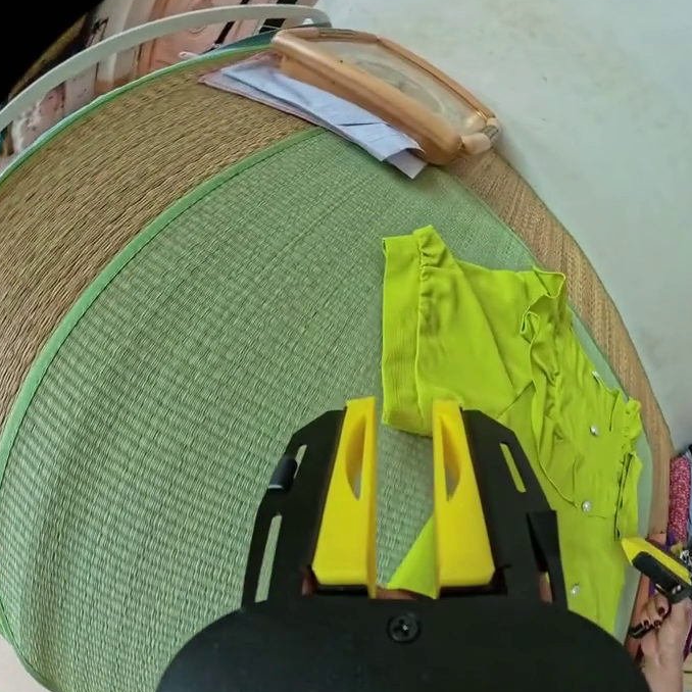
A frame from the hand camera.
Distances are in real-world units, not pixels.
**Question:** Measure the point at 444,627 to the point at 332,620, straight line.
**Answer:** 2.2 centimeters

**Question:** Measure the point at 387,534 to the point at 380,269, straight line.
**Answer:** 26.6 centimeters

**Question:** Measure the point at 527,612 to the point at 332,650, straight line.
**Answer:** 3.9 centimeters

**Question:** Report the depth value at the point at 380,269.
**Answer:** 31.3 centimeters

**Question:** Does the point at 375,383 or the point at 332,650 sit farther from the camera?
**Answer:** The point at 375,383

